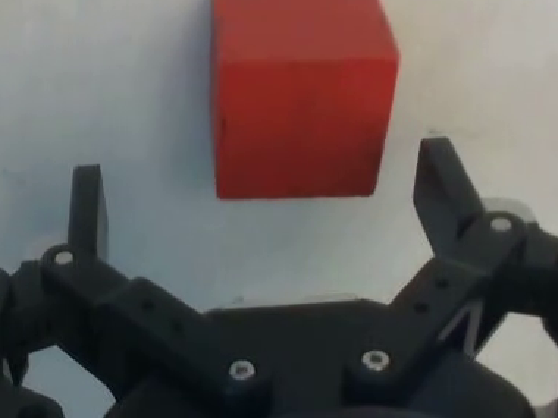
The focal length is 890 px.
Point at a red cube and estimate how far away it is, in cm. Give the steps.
Pixel: (304, 75)
Endpoints: (214, 90), (394, 86)
Apparent size = sqrt((394 - 214)^2 + (90 - 86)^2) = 180 px
Real size ≈ 5.0 cm
Depth = focal length * real size / apparent size = 890 * 5.0 / 180 = 24.7 cm
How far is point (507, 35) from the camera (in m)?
0.29
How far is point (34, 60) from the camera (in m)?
0.30
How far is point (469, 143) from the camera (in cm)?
32.3
